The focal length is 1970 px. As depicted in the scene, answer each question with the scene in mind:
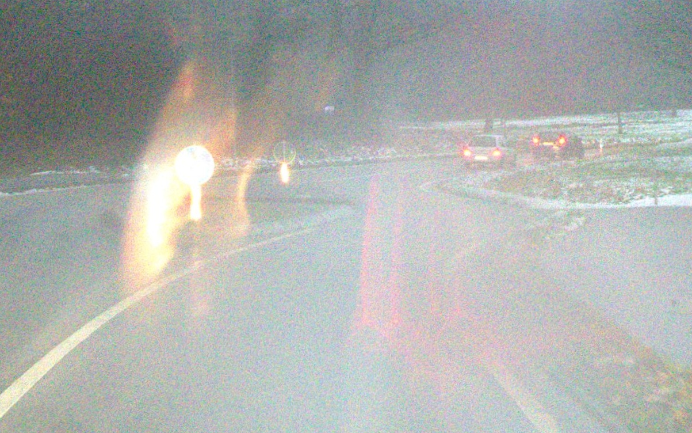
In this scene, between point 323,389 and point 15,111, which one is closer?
point 323,389

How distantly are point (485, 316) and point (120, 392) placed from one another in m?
5.89

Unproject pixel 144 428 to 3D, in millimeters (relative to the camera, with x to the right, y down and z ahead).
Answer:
(-1024, 1069, 10030)

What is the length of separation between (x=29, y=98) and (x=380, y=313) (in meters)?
45.8

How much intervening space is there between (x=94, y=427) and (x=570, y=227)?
65.2 feet

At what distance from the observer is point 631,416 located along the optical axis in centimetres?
1052

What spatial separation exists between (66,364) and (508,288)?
20.5 feet

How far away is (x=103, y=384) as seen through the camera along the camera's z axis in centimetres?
1200

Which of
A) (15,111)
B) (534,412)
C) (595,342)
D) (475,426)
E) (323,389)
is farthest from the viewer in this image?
(15,111)

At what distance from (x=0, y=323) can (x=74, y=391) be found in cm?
443

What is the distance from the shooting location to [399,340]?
1455cm

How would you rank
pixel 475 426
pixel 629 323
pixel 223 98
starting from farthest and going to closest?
1. pixel 223 98
2. pixel 629 323
3. pixel 475 426

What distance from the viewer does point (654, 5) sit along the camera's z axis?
73.1m

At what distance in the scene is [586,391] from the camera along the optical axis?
11.9 meters

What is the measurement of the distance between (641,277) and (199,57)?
1245 cm

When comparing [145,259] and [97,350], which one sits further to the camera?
[145,259]

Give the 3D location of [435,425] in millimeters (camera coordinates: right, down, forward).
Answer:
(486, 1129, 10800)

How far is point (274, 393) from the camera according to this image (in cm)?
1168

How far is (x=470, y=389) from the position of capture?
12.2m

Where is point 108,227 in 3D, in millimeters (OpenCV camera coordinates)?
(-3611, 166, 29907)

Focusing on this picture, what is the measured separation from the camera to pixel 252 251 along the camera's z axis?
25.8 m

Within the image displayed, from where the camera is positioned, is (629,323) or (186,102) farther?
(186,102)

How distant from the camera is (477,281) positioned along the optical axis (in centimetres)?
2049
